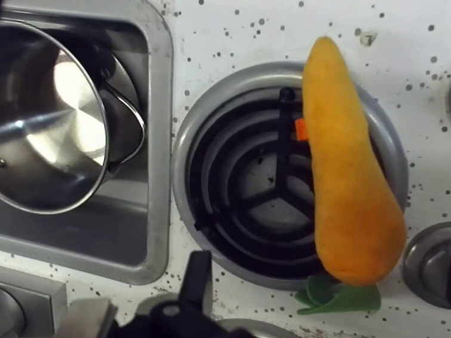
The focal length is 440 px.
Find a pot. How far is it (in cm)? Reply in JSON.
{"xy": [46, 133], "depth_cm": 32.0}
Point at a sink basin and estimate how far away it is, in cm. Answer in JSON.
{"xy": [104, 240], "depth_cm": 30.7}
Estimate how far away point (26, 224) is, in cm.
31.8
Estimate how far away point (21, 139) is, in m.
0.324
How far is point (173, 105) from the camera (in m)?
0.254
